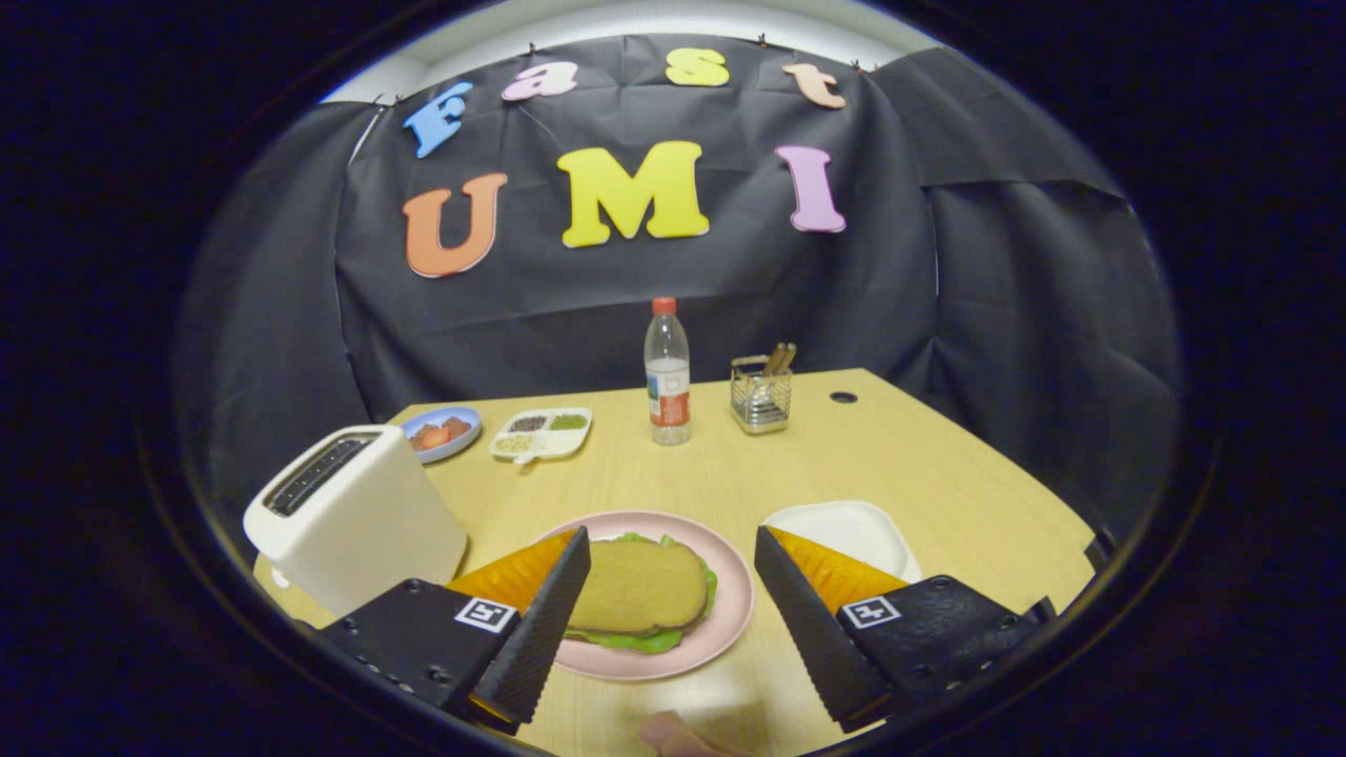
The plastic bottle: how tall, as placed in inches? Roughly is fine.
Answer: 9
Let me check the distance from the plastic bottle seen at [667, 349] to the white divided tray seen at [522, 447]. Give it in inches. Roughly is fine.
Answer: 11
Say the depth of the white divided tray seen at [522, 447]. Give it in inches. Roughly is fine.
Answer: 19
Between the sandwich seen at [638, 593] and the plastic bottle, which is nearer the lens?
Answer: sandwich
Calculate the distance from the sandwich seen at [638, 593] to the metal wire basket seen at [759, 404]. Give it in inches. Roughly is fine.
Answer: 15
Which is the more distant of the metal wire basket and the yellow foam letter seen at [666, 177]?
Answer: yellow foam letter
